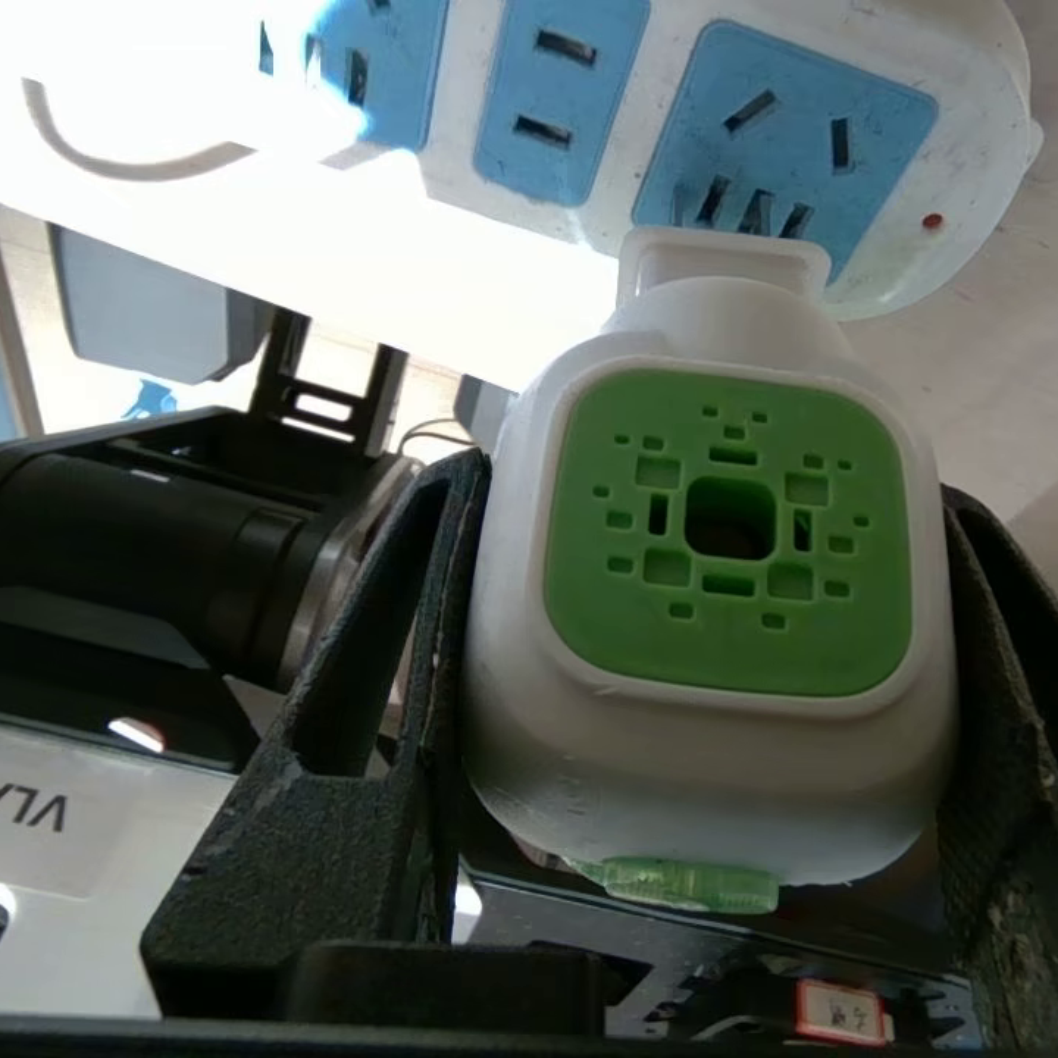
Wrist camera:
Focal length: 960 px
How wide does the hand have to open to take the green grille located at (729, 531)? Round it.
4cm.
